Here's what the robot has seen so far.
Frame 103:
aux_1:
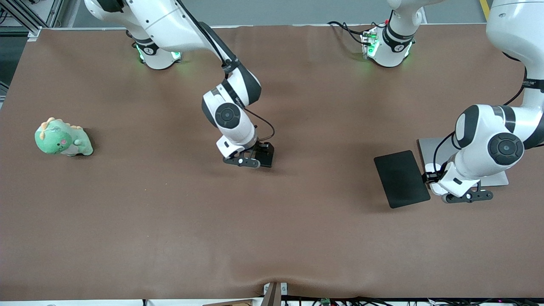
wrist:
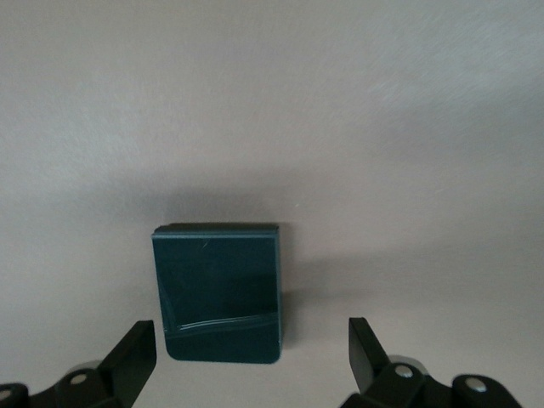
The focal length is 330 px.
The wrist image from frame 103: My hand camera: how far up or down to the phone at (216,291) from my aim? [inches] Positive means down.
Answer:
-0.4
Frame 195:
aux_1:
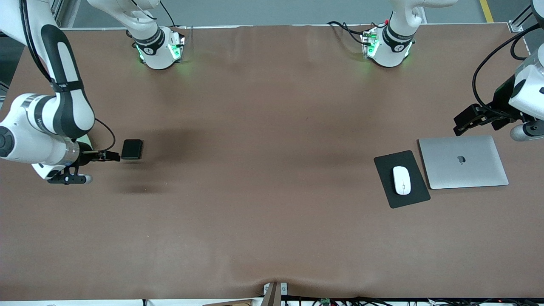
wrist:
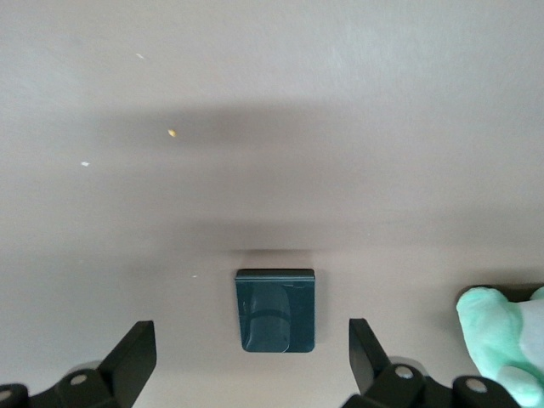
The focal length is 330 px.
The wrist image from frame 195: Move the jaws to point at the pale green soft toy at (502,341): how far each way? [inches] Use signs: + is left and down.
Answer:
(-6.9, 1.8)
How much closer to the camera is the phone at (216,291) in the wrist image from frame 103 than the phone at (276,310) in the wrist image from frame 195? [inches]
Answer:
4.3
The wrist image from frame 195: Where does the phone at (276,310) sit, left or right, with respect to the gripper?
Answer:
right
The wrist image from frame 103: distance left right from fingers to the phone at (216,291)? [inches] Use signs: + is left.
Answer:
0.8
